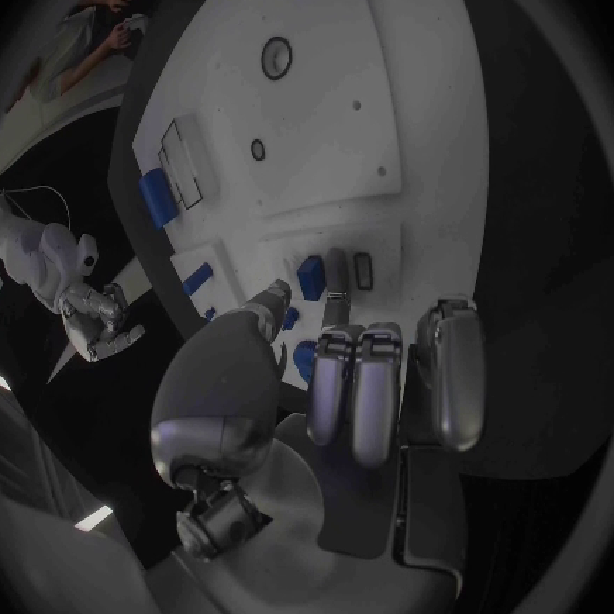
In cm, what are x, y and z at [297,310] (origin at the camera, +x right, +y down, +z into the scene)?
(-1.0, 0.3, 20.0)

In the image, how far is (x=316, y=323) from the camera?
19.7 cm

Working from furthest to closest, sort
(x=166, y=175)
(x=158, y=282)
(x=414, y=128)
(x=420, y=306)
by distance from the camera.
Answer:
1. (x=158, y=282)
2. (x=166, y=175)
3. (x=420, y=306)
4. (x=414, y=128)

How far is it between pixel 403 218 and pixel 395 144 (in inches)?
1.44

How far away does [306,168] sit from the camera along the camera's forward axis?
0.106 meters

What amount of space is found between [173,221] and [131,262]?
1.395 m

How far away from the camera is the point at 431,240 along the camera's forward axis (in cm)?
10.0

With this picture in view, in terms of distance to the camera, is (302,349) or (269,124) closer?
(269,124)

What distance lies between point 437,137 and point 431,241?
0.049 metres

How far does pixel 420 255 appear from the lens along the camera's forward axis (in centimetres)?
10.8

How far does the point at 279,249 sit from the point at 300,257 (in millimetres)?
19

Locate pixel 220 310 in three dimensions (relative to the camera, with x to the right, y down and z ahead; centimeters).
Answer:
(-12.7, 0.4, 26.6)

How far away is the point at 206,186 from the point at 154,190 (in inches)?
3.93

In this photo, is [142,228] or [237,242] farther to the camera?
[142,228]

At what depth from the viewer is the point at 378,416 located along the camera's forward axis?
0.055 metres

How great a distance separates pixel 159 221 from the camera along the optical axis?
0.625ft

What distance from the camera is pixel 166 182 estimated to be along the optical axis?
0.184m

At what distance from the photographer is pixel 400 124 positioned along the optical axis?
0.249 feet

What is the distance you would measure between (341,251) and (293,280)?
5.4 centimetres

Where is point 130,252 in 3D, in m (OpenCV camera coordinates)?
(-1.296, -0.321, 1.030)

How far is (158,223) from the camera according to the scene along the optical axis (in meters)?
0.192

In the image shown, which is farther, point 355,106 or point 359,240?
point 359,240

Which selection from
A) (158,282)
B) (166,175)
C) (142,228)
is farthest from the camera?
(158,282)
